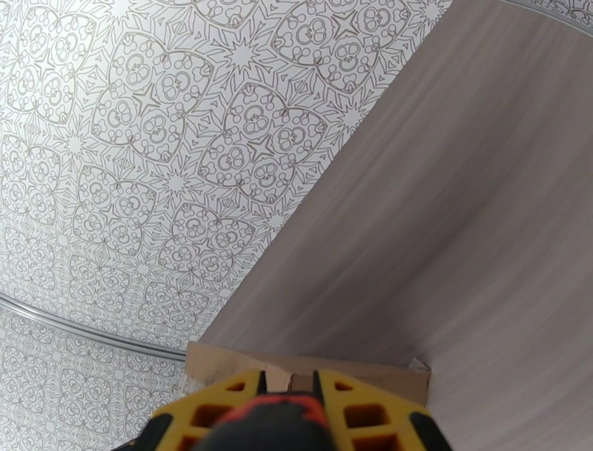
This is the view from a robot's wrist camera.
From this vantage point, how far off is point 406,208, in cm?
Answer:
Its depth is about 34.4 cm.
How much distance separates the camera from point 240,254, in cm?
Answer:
64.9 cm.
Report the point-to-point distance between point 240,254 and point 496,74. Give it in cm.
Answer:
Roughly 56.8 cm.
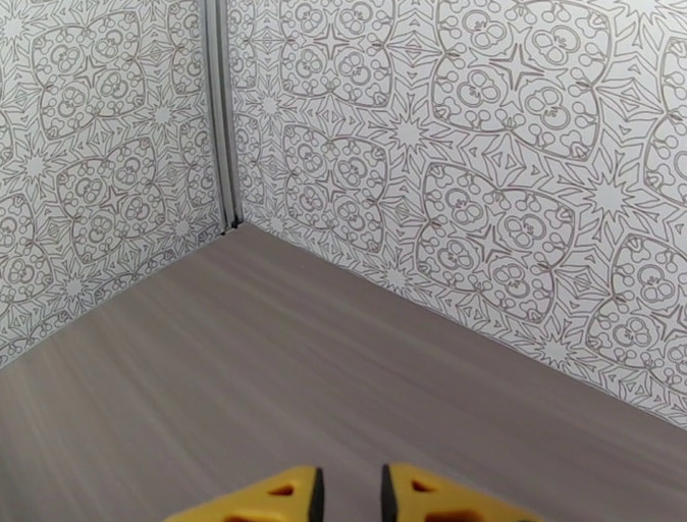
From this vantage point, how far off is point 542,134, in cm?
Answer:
Its depth is about 38.5 cm.
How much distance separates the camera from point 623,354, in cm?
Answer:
41.0 cm.
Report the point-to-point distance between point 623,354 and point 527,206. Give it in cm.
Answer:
Roughly 21.3 cm.
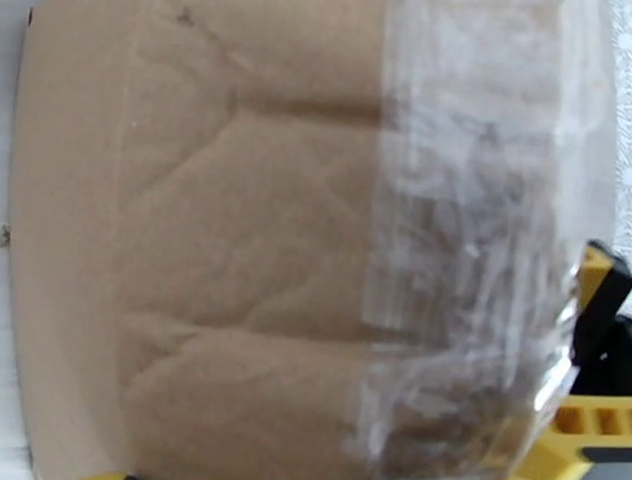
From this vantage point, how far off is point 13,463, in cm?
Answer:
Its depth is about 21.7 cm.
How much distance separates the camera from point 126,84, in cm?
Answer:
8.4 cm.
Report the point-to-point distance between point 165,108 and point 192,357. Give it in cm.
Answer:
Roughly 3.6 cm.
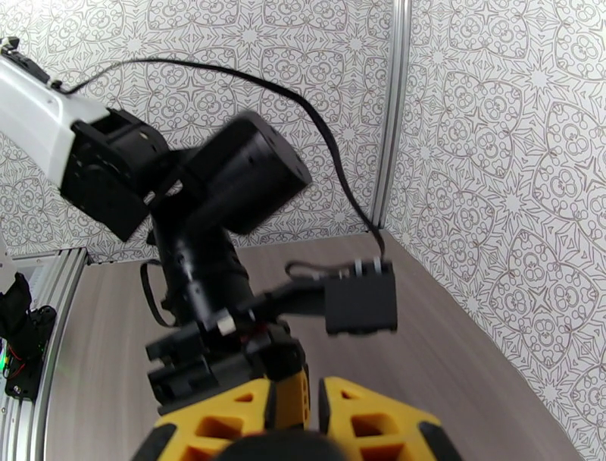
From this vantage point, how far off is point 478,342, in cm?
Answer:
Its depth is about 44.0 cm.
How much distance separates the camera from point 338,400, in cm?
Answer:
7.3 cm.
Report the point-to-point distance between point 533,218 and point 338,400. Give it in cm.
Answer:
Roughly 46.6 cm.
